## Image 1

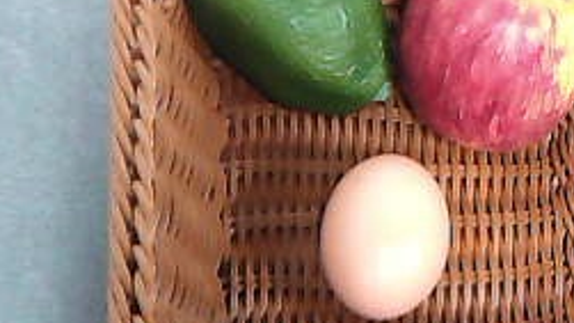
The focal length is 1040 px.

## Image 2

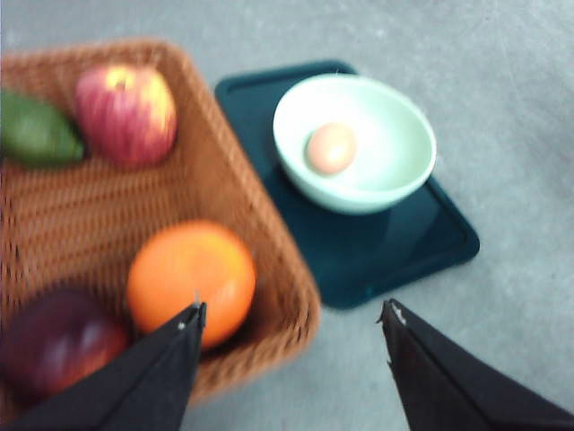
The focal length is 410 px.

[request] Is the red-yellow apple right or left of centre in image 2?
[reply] left
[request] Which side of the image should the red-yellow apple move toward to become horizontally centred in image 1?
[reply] left
